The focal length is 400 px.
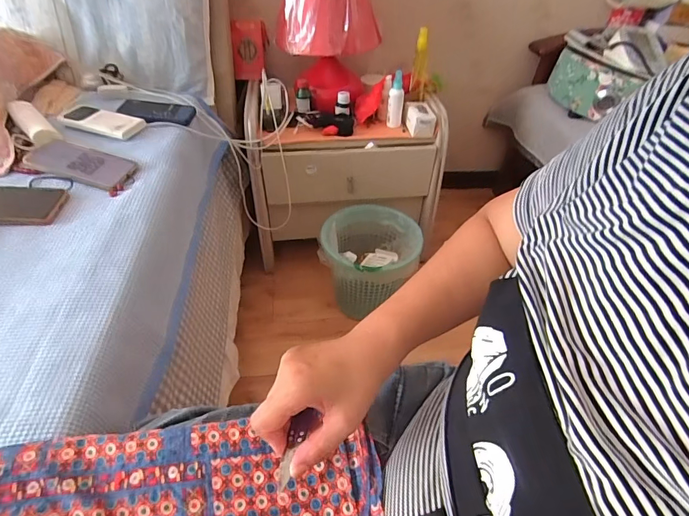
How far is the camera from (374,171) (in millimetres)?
1025

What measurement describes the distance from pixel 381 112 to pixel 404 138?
12.7 centimetres

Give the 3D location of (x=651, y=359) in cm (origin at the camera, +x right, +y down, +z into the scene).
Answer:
(15.0, 4.9, 19.3)

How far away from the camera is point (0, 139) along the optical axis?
2.193ft

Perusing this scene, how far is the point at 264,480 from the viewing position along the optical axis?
1.138 feet

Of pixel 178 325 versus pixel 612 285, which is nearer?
pixel 612 285

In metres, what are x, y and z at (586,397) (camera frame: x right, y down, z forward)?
(0.122, 0.070, 0.200)

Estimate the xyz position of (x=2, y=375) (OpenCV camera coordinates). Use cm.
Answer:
(-35.0, 12.1, 40.5)

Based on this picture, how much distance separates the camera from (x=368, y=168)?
1015mm

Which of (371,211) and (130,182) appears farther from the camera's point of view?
(371,211)

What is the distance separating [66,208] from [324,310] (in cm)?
65.5

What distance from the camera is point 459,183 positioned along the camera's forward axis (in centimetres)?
151.0

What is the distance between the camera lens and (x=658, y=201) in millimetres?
211

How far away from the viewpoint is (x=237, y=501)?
335 millimetres

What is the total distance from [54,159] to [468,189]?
1277 millimetres

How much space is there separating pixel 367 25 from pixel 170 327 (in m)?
0.798

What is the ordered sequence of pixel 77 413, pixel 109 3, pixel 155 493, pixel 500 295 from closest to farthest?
pixel 500 295 < pixel 155 493 < pixel 77 413 < pixel 109 3

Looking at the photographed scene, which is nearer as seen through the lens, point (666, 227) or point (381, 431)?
point (666, 227)

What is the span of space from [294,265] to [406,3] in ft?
2.686

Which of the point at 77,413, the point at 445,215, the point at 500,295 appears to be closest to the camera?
the point at 500,295

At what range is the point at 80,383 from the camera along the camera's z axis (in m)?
0.412

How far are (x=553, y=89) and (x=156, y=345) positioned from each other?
112.8cm

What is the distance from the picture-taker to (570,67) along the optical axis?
3.297ft
